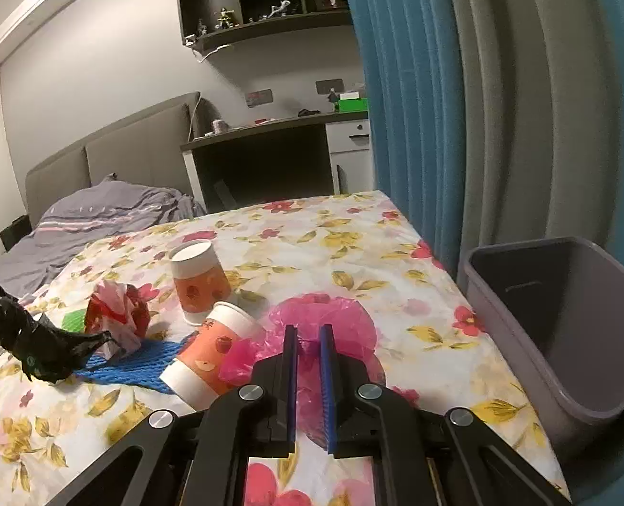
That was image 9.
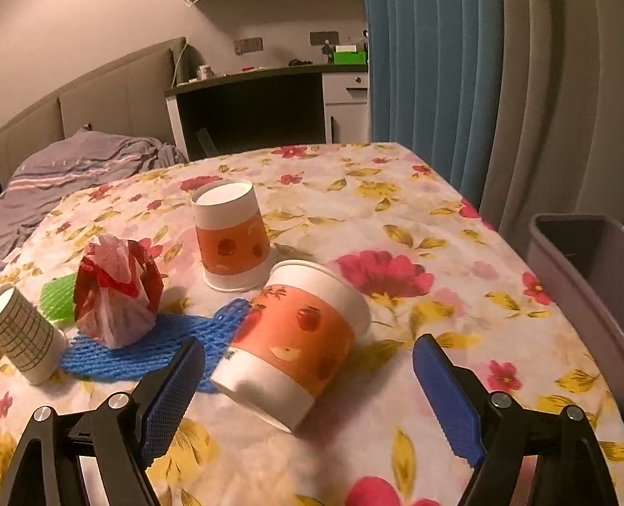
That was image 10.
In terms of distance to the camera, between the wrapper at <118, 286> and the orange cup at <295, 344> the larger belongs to the wrapper.
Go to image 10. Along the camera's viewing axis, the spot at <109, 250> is 17 cm out.
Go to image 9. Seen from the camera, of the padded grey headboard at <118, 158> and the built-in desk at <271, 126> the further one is the padded grey headboard.
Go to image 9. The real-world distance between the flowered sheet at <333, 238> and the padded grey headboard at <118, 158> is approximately 181 cm.
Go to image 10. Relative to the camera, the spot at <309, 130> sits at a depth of 136 cm.
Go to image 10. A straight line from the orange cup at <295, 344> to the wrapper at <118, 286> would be 13 cm long.
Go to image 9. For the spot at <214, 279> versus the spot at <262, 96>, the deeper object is the spot at <262, 96>.
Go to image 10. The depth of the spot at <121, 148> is 124 cm.
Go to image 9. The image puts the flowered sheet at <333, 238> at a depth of 46 cm.
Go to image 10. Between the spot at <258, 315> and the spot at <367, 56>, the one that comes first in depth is the spot at <258, 315>.
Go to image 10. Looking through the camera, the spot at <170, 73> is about 128 cm away.
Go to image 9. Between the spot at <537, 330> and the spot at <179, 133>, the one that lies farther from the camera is the spot at <179, 133>.
